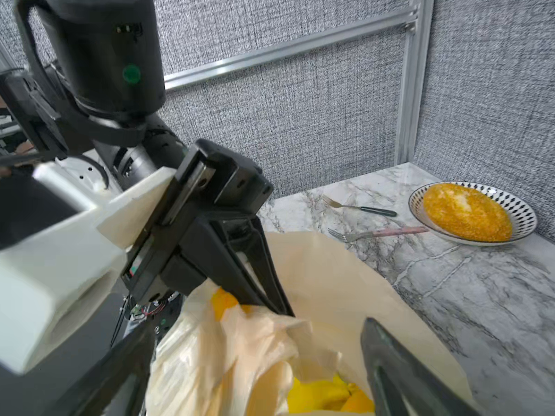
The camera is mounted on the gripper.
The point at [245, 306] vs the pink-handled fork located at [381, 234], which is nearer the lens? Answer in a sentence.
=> The point at [245, 306] and the pink-handled fork located at [381, 234] differ in depth, and the closer of them is the point at [245, 306].
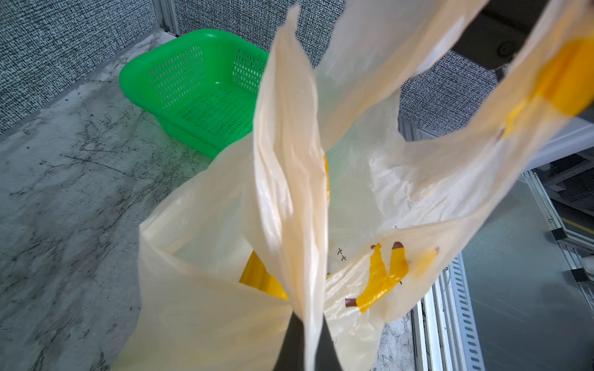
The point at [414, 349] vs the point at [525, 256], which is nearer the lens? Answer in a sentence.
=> The point at [414, 349] and the point at [525, 256] differ in depth, and the closer of them is the point at [414, 349].
